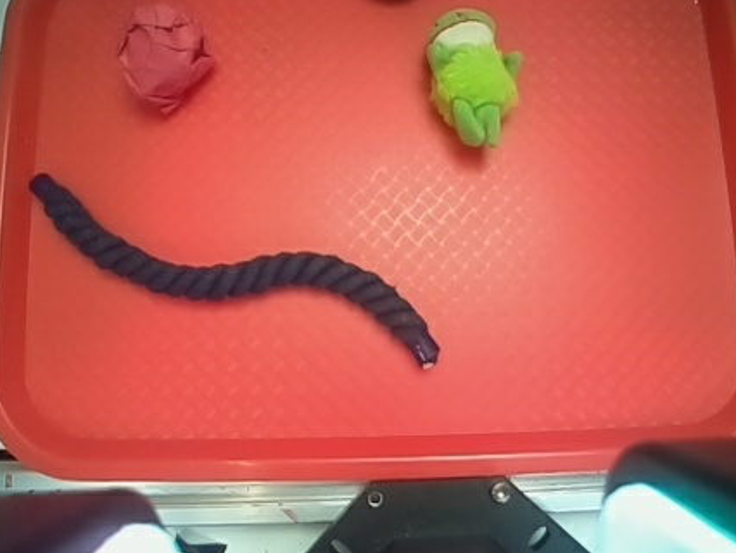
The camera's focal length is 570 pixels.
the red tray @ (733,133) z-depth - 290 millimetres
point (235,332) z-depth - 292 millimetres
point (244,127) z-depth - 307 millimetres
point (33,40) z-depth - 314 millimetres
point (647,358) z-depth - 281 millimetres
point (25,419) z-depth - 284 millimetres
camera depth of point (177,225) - 301 millimetres
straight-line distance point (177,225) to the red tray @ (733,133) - 299 millimetres
